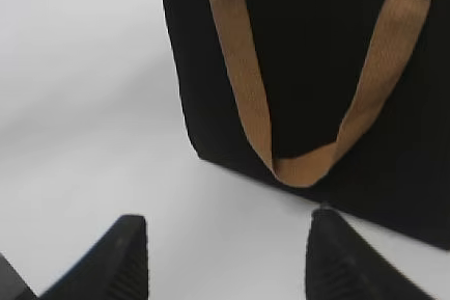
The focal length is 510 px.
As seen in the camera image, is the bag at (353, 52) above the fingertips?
yes
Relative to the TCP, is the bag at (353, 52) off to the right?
yes
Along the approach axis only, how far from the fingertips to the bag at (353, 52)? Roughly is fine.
209 mm
